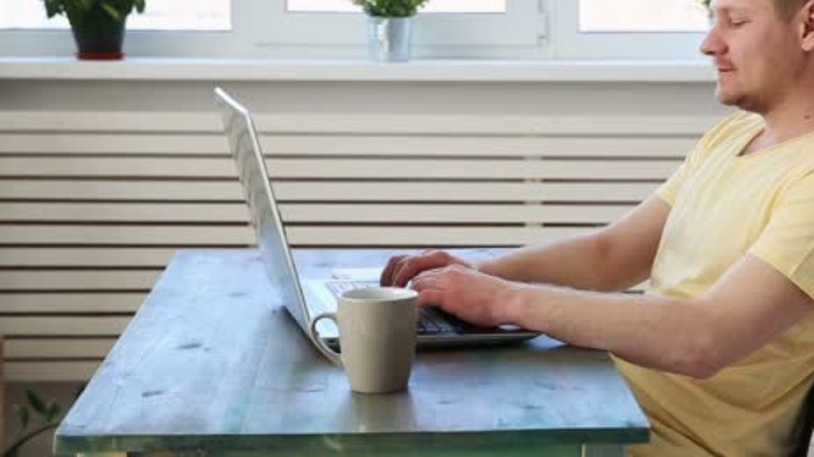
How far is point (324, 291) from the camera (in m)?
1.655
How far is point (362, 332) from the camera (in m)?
1.439
